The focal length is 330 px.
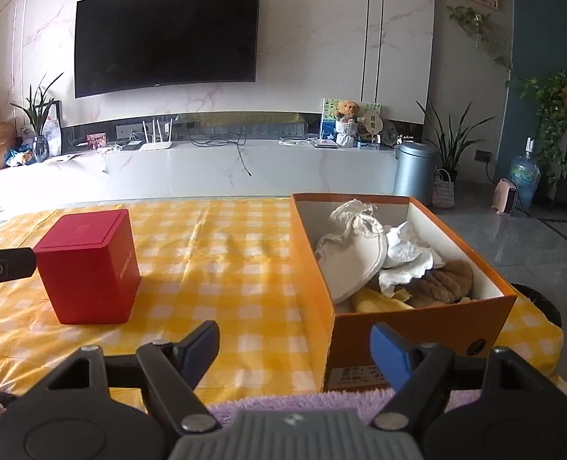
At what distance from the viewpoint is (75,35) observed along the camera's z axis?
1.541 metres

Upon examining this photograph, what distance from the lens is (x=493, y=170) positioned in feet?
7.500

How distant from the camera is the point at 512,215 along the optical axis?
1.967m

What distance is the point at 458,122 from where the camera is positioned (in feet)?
6.949

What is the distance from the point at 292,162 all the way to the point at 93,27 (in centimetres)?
161.9

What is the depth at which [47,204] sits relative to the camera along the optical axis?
186.2 cm

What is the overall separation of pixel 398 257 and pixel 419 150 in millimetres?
1608

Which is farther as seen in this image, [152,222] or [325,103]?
[325,103]

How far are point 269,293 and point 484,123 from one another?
248.2 cm

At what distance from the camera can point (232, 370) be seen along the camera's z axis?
33.8 centimetres

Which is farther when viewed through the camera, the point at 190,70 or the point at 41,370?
the point at 190,70

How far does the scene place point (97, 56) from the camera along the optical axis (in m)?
1.642

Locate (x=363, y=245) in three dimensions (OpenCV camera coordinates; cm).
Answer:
(10.5, 2.0, 42.4)

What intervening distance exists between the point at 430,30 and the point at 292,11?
0.956 m

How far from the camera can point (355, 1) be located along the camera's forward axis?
172.2cm

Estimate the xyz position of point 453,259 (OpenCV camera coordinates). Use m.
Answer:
(0.223, 0.037, 0.389)

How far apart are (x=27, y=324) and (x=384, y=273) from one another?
502 millimetres

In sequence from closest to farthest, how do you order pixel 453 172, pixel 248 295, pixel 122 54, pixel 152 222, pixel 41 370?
1. pixel 41 370
2. pixel 248 295
3. pixel 152 222
4. pixel 122 54
5. pixel 453 172

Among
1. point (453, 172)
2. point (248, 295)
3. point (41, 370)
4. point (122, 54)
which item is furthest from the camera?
point (453, 172)

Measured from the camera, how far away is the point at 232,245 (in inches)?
23.35

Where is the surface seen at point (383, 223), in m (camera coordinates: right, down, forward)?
(0.173, -0.013, 0.555)

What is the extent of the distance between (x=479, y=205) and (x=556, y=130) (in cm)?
106.4

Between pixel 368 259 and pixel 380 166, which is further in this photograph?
pixel 380 166
